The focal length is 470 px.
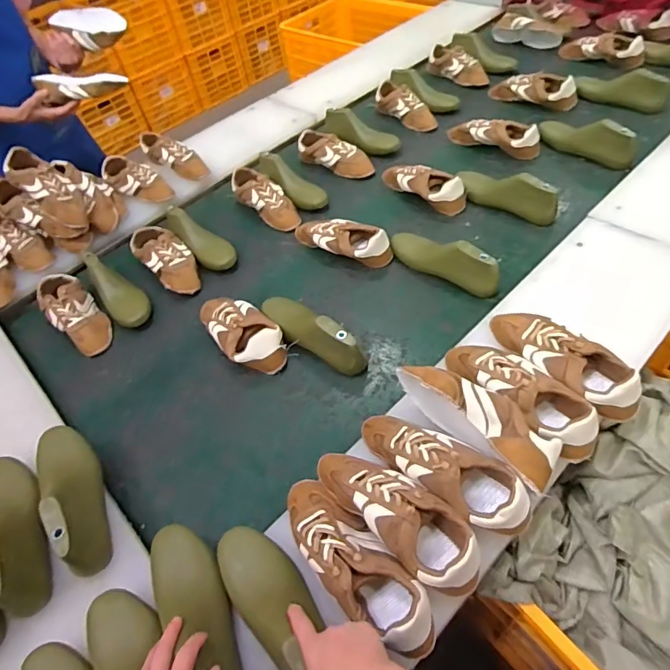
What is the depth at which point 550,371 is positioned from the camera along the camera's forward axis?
69.8 cm

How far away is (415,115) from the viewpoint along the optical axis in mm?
1358

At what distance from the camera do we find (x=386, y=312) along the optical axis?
0.94m

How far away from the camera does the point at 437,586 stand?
531 mm

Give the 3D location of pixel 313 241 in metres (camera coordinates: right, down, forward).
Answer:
(-0.049, -0.212, 1.066)

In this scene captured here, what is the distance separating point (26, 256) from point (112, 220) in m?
0.21

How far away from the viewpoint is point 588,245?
92.0 cm

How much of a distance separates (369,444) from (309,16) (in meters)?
2.35

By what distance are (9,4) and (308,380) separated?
1.34 metres

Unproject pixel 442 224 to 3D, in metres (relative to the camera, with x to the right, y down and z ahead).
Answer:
(0.254, -0.260, 1.105)

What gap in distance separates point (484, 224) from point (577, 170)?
286mm

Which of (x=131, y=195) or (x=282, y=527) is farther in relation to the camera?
(x=131, y=195)

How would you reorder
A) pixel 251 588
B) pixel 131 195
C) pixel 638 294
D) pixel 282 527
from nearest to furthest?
pixel 251 588
pixel 282 527
pixel 638 294
pixel 131 195

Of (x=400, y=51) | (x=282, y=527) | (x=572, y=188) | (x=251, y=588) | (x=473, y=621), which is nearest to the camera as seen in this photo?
(x=251, y=588)

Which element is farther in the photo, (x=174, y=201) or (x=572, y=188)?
(x=174, y=201)

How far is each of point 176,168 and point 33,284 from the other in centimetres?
46.3

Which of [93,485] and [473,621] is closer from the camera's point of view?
[93,485]

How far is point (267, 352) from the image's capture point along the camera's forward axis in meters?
0.85

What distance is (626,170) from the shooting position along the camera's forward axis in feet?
3.62

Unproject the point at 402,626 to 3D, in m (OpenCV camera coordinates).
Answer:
(0.071, 0.308, 0.495)

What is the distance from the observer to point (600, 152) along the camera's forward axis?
3.693ft

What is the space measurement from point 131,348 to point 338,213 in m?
0.59

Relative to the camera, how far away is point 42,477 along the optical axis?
69.8 cm
